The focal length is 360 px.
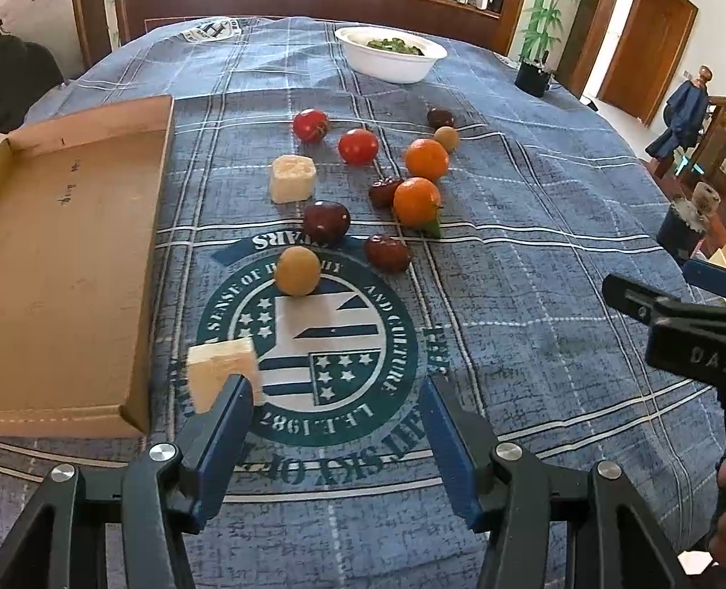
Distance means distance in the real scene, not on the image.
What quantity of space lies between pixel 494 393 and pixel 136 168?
12.36 inches

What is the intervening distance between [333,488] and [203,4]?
1.156 metres

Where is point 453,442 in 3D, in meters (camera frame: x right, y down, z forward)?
(0.023, 0.037, 0.083)

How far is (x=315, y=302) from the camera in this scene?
0.204 m

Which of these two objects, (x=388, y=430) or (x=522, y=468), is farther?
(x=388, y=430)

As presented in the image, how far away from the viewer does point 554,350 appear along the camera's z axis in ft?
0.676

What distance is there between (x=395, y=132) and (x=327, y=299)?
208 mm

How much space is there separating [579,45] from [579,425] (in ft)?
3.460

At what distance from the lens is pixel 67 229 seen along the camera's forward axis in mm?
198

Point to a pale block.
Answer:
[221,372]

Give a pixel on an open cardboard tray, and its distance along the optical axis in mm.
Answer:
(30, 278), 168 mm

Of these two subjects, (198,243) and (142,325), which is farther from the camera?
(198,243)

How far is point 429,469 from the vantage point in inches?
6.17

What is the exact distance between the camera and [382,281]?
220mm

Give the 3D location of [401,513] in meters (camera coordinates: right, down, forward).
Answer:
(0.019, 0.098, 0.140)

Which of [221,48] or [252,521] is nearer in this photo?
[252,521]

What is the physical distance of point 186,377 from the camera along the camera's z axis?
6.48 inches

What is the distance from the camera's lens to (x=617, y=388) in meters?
0.194

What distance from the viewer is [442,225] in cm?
26.2
